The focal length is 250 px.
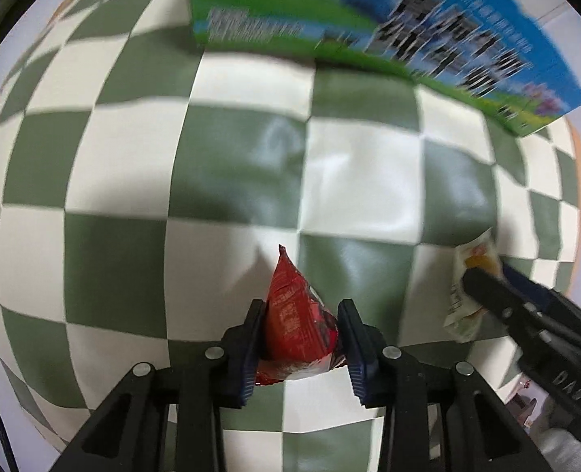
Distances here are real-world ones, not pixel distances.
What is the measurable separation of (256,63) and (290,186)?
9.3 cm

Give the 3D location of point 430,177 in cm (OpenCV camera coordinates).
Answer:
(9.7, -4.1, 15.1)

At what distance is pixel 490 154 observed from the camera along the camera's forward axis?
6.45 inches

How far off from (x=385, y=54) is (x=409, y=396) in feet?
0.642

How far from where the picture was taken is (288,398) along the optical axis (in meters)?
0.140

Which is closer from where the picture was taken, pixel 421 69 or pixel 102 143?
pixel 102 143

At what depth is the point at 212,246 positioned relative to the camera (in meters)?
0.132

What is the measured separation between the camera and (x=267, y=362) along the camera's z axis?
9.8 centimetres

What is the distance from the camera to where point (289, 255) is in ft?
0.460

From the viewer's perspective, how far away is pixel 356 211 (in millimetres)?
142

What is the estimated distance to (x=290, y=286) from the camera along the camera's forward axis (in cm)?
9.9

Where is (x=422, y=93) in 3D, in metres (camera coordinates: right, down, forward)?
(0.106, -0.116, 0.157)

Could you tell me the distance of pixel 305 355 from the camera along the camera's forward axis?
0.280 ft

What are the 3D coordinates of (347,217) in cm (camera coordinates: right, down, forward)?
(3.3, -1.1, 14.2)

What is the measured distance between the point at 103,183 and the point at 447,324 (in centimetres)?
25.4

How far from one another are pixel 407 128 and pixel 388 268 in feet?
0.325

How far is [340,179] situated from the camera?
140mm

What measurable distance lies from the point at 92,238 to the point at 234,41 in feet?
0.514
